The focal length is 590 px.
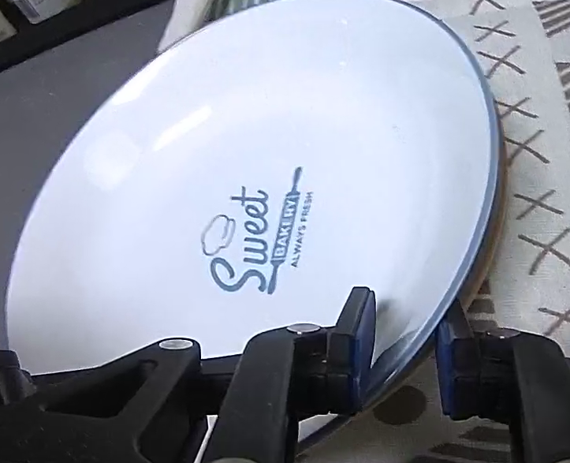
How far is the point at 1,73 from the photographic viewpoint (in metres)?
0.436

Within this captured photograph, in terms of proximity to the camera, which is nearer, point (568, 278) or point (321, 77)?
point (568, 278)

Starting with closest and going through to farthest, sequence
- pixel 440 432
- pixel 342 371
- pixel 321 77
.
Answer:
pixel 342 371, pixel 440 432, pixel 321 77

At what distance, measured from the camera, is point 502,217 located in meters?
0.209

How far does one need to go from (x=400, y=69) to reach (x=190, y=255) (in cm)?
10.1

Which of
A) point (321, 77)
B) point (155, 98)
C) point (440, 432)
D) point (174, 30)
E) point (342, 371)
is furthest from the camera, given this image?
point (174, 30)

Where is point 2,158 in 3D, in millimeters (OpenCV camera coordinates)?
(-199, -44, 374)

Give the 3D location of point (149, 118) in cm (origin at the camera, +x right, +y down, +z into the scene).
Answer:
(-5.8, -4.6, 24.1)

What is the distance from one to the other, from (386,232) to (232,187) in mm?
68

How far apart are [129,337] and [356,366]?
0.119 meters

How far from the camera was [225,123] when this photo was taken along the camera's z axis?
23.2cm

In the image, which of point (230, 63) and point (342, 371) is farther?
point (230, 63)

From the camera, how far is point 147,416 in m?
0.074

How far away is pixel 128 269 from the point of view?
0.723ft

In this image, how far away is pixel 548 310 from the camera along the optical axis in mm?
187

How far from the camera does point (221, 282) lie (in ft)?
0.675

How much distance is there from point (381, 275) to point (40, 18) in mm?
362

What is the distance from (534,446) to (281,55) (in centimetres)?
19.0

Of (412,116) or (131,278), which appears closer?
(412,116)

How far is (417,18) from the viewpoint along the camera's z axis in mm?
184

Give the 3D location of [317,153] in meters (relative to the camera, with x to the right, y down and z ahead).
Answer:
(0.011, -0.028, 0.210)

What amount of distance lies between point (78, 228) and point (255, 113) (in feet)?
0.280

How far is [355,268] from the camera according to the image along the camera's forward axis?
0.594 feet
